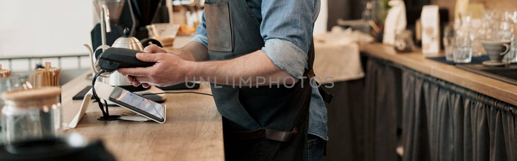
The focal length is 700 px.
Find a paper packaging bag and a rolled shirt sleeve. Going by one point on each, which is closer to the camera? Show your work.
Paper packaging bag: at (430, 30), depth ≈ 297.3 cm
Rolled shirt sleeve: at (286, 56), depth ≈ 165.6 cm
Comparison: 165.6 < 297.3
Closer to the camera: rolled shirt sleeve
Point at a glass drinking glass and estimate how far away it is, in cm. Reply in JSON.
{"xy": [448, 41], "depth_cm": 269.5}
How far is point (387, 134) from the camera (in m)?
3.196
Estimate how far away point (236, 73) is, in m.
1.689
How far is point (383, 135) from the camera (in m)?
3.222
